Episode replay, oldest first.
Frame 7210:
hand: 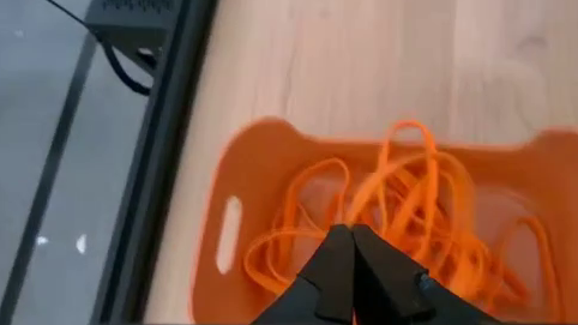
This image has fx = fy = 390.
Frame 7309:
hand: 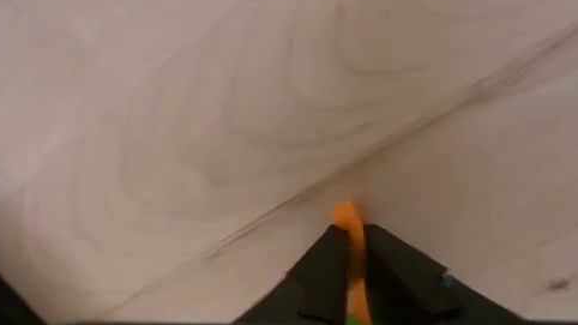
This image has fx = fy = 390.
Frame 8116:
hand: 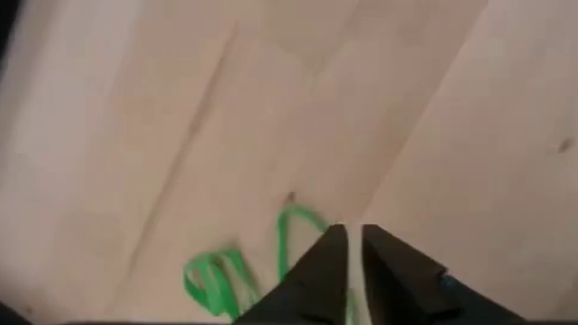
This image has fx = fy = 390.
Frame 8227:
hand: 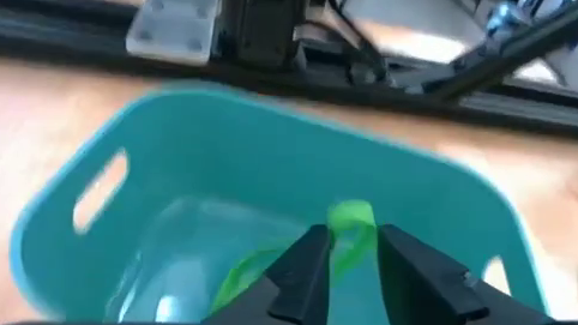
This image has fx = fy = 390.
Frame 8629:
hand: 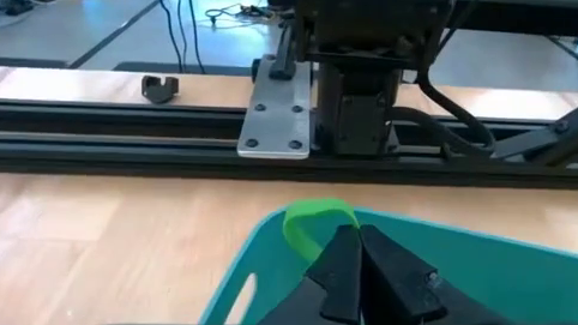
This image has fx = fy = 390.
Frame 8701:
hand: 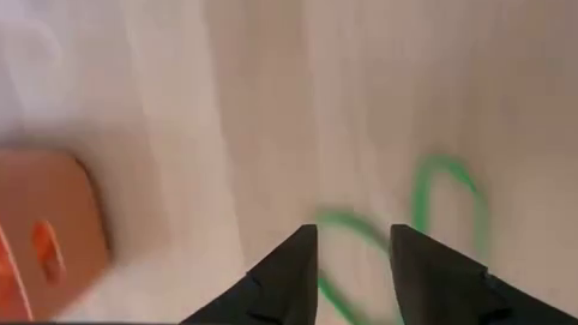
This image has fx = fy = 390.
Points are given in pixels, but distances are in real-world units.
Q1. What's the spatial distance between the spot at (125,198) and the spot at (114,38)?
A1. 8.8 centimeters

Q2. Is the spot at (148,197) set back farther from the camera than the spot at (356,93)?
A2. yes

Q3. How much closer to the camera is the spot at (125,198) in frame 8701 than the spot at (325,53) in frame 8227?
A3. 6.3 centimeters

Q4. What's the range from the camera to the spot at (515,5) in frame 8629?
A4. 52.4 centimeters

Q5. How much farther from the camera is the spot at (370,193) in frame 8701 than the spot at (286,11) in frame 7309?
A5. 7.6 centimeters

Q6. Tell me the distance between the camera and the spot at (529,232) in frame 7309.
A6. 9.5 centimeters

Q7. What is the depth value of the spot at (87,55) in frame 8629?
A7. 261.3 centimeters

